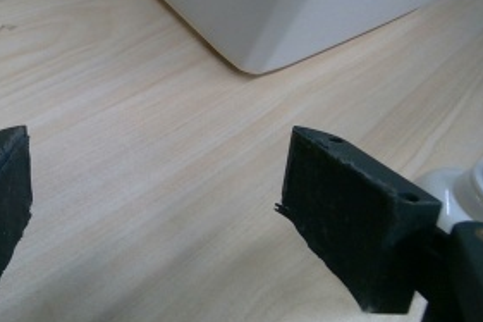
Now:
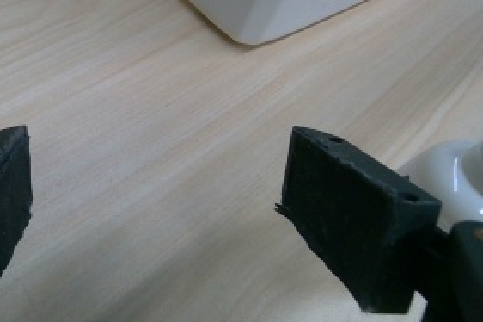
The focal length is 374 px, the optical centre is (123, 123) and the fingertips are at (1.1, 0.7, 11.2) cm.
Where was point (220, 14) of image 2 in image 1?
[226, 43]
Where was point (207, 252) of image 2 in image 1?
[216, 269]
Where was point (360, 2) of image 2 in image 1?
[355, 36]
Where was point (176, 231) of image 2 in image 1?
[188, 248]
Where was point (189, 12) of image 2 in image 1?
[196, 42]
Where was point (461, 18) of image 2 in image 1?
[448, 53]
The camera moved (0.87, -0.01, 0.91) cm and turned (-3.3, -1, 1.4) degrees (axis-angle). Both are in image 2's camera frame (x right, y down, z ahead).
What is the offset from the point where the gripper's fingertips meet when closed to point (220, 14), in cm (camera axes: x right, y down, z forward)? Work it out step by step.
In image 1: (226, 43)
Lens distortion: small
With the camera's turn undone = (226, 43) rotated by (3.3, 1, -1.4) degrees = (232, 17)
Shift in x = 232 - 220 = 12 px
Pixels from centre = 232 - 123 = 109 px
Depth = (focal length * move right - pixels from centre * move ahead) / shift = (374 * 0.87 - 109 * 0.91) / 12 = (325.38 - 99.19) / 12 = 226.19 / 12 = 18.8 cm
Right of the camera = (x - centre x) * depth / focal length = (220 - 123) * 18.8 / 374 = 4.9 cm
Down from the camera = (y - centre y) * depth / focal length = (14 - 123) * 18.8 / 374 = -5.5 cm
Offset = (right, down, depth) - fingertips = (4.9, -5.5, 18.8) - (1.1, 0.7, 11.2) = (3.8, -6.2, 7.6) cm
If I closed now, would that point be between the fingertips? no
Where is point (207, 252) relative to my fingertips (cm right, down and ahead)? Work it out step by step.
In image 1: (216, 269)
Lens distortion: small
With the camera's turn undone = (216, 269) rotated by (3.3, 1, -1.4) degrees = (224, 243)
Shift in x = 224 - 207 = 17 px
Pixels from centre = 224 - 123 = 101 px
Depth = (focal length * move right - pixels from centre * move ahead) / shift = (374 * 0.87 - 101 * 0.91) / 17 = (325.38 - 91.91) / 17 = 233.47 / 17 = 13.7 cm
Right of the camera = (x - centre x) * depth / focal length = (207 - 123) * 13.7 / 374 = 3.1 cm
Down from the camera = (y - centre y) * depth / focal length = (252 - 123) * 13.7 / 374 = 4.7 cm
Offset = (right, down, depth) - fingertips = (3.1, 4.7, 13.7) - (1.1, 0.7, 11.2) = (2.0, 4.0, 2.5) cm
If I closed now, would that point be between the fingertips? no
